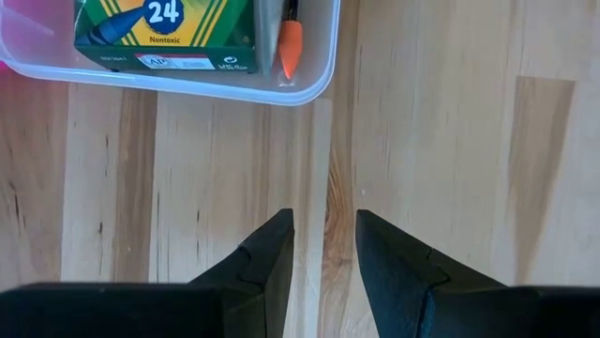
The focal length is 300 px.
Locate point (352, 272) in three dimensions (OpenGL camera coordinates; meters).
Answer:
(0.027, -0.053, -0.160)

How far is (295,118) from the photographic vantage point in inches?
5.99

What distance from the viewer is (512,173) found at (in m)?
0.162

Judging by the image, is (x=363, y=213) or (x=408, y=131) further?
(x=408, y=131)

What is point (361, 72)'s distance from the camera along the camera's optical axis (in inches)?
5.99

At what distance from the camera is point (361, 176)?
0.156m

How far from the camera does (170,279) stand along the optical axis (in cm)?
15.5

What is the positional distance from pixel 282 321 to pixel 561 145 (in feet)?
0.574

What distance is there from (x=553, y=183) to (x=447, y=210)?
6.1cm

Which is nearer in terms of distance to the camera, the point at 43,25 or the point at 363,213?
the point at 363,213

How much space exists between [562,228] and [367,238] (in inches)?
5.67

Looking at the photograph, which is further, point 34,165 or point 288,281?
point 34,165

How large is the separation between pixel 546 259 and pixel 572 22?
0.417 ft

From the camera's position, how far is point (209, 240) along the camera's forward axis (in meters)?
0.154

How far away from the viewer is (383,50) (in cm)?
15.2

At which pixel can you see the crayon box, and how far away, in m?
[168, 34], 0.117 m

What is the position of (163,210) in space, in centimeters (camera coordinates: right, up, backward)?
(-7.0, -2.0, -15.2)

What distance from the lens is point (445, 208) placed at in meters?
0.162
